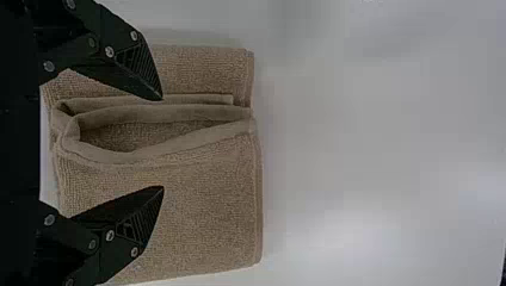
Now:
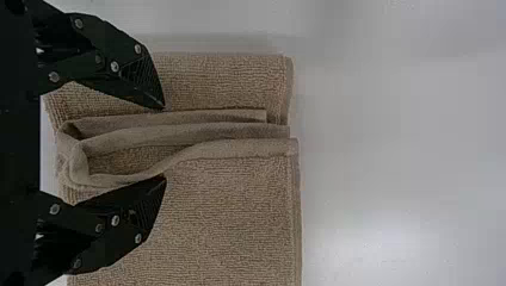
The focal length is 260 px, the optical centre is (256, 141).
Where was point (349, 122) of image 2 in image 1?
[301, 107]
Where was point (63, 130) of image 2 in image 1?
[56, 107]
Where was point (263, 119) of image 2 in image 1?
[230, 102]
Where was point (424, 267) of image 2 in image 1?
[367, 230]
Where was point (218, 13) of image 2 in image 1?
[190, 13]
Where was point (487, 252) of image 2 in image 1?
[416, 216]
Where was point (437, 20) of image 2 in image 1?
[370, 25]
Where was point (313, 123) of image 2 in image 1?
[271, 108]
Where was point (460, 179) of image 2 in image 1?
[393, 156]
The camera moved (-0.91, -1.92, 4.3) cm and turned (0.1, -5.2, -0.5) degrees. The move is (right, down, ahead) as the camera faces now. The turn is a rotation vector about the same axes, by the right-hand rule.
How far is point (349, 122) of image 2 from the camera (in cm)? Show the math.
In image 1: (301, 107)
Lens distortion: small
Without the rotation = (301, 107) rotated by (-0.1, 5.2, 0.5) degrees = (326, 107)
Shift in x = 326 - 349 = -23 px
Pixels from centre = 326 - 256 = 70 px
Depth = (focal length · move right - pixels from centre · move ahead) / shift = (260 · (-0.91) - 70 · 4.3) / (-23) = (-236.6 - 301) / (-23) = -537.6 / (-23) = 23.4 cm
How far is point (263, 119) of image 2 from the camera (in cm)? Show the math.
In image 1: (230, 102)
Lens distortion: small
Without the rotation = (230, 102) rotated by (-0.1, 5.2, 0.5) degrees = (254, 103)
Shift in y = 103 - 119 = -16 px
Pixels from centre = 103 - 141 = -38 px
Depth = (focal length · move down - pixels from centre · move ahead) / shift = (260 · (-1.92) - (-38) · 4.3) / (-16) = (-499.2 - (-163.4)) / (-16) = -335.8 / (-16) = 21.0 cm
